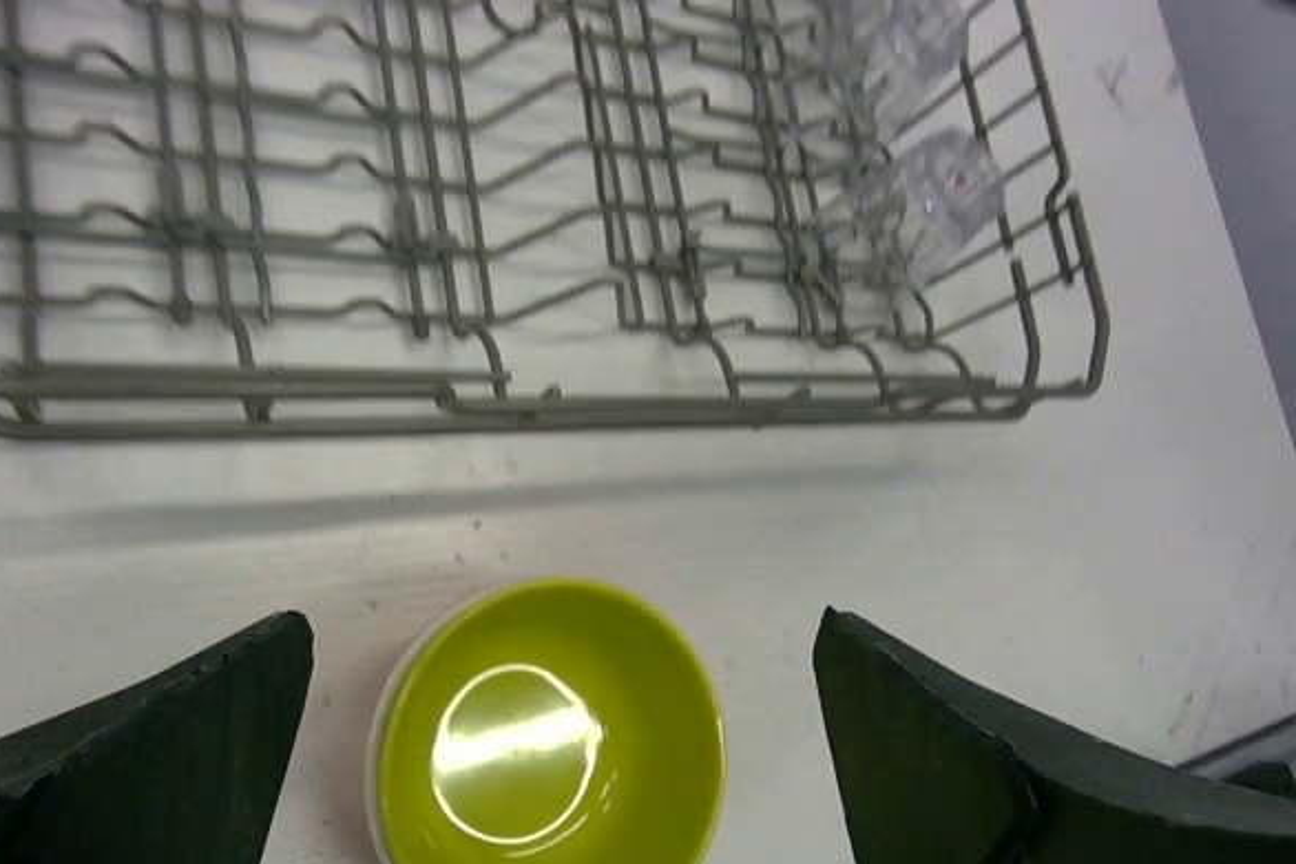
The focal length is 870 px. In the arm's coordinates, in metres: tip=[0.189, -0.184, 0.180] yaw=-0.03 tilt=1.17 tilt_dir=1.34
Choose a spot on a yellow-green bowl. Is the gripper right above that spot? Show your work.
Yellow-green bowl: pixel (547, 752)
Spot straight below the gripper: (400, 722)
Error right in the picture ≈ 0.063 m
Error up in the picture ≈ -0.005 m
Picture right, in the arm's axes = (cos(yaw), sin(yaw)) = (cos(-0.03), sin(-0.03)) = (1.000, -0.030)
Picture up, in the arm's axes = (-sin(yaw), cos(yaw)) = (0.030, 1.000)
Move = error right * picture right + error up * picture up = 0.063 * (1.000, -0.030) + (-0.005) * (0.030, 1.000) = (0.063, -0.007) m
Target = tip + move = (0.189, -0.184) + (0.063, -0.007) = (0.252, -0.191) m
Length of the move = sqrt(0.063^2 + (-0.007)^2) = 0.063 m
Lined up (within 0.02 m)? 0.063 >= 0.02, so no
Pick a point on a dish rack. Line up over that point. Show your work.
Dish rack: pixel (193, 219)
Spot straight below the gripper: (400, 722)
Error right in the picture ≈ -0.074 m
Error up in the picture ≈ 0.172 m
Picture right, in the arm's axes = (cos(yaw), sin(yaw)) = (cos(-0.03), sin(-0.03)) = (1.000, -0.030)
Picture up, in the arm's axes = (-sin(yaw), cos(yaw)) = (0.030, 1.000)
Move = error right * picture right + error up * picture up = -0.074 * (1.000, -0.030) + 0.172 * (0.030, 1.000) = (-0.069, 0.174) m
Target = tip + move = (0.189, -0.184) + (-0.069, 0.174) = (0.120, -0.010) m
Length of the move = sqrt((-0.069)^2 + 0.174^2) = 0.187 m
Lined up already (within 0.02 m)? 0.187 >= 0.02, so no
